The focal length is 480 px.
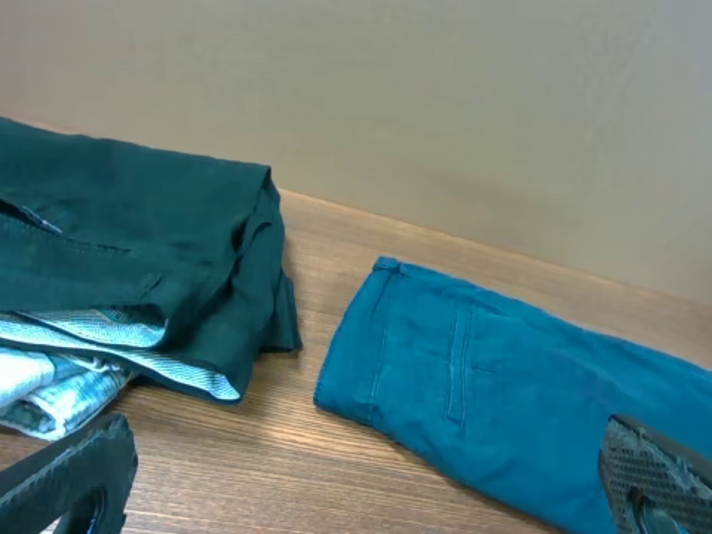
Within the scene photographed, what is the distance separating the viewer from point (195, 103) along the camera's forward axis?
22.39 inches

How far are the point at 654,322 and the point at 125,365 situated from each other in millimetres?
599

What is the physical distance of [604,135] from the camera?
559 millimetres

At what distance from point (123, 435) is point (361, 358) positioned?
0.906 ft

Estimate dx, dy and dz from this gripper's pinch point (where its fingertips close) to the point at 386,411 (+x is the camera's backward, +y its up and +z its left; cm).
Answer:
(-22.8, -6.3, -1.8)

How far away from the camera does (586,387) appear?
400 millimetres

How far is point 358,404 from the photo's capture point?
0.32m

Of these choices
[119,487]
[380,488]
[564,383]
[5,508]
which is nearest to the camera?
[5,508]

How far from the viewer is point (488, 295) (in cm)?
47.6

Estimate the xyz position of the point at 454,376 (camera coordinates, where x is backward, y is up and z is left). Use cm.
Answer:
(-37.3, -8.5, -7.7)

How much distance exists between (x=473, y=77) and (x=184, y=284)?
412mm

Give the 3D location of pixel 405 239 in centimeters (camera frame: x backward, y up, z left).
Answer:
(-58.6, 3.3, -6.1)

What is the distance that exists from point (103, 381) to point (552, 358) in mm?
350

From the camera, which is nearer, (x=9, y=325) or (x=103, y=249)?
(x=9, y=325)

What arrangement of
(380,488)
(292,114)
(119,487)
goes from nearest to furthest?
(119,487)
(380,488)
(292,114)

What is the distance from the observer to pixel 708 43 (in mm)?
501

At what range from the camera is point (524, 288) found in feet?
1.86

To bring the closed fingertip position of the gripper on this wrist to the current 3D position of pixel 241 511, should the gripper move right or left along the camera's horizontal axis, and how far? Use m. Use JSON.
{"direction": "left", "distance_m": 0.062}

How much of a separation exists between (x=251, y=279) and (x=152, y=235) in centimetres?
7.8

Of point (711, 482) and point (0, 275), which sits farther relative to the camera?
point (0, 275)

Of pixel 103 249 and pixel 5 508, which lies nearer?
pixel 5 508

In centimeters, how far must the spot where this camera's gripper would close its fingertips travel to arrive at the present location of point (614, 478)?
4.8

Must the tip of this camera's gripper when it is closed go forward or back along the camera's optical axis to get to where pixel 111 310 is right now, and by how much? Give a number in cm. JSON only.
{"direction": "forward", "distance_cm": 15.4}

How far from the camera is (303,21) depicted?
515 millimetres

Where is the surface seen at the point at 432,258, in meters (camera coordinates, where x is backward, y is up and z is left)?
(-0.563, 0.010, -0.090)

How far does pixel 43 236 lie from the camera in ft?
0.97

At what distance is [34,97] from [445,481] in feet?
2.02
